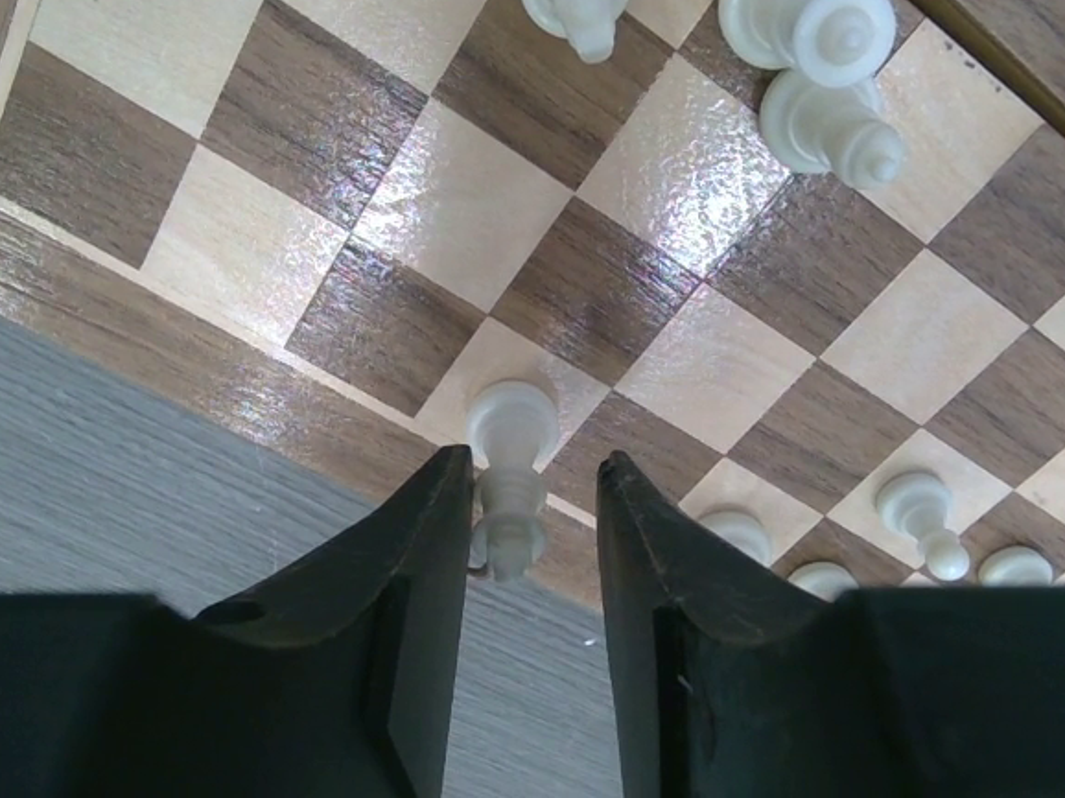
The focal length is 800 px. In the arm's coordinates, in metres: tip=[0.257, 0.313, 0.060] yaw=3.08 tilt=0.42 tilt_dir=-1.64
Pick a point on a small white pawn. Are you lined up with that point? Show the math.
Small white pawn: pixel (914, 494)
Going straight down, the gripper lands at: (528, 462)
Offset right in the image ≈ 0.085 m
Offset up in the image ≈ -0.021 m
Image right, in the arm's axes = (cos(yaw), sin(yaw)) = (cos(3.08), sin(3.08)) = (-0.998, 0.062)
Image up, in the arm's axes = (-sin(yaw), cos(yaw)) = (-0.062, -0.998)
Move = offset right × image right + offset up × image up = 0.085 × (-0.998, 0.062) + (-0.021) × (-0.062, -0.998) = (-0.084, 0.026) m
Goal = tip + move = (0.257, 0.313) + (-0.084, 0.026) = (0.173, 0.339) m
Length of the move = √((-0.084)² + 0.026²) = 0.088 m
Lined up (within 0.02 m)? 0.088 ≥ 0.02, so no
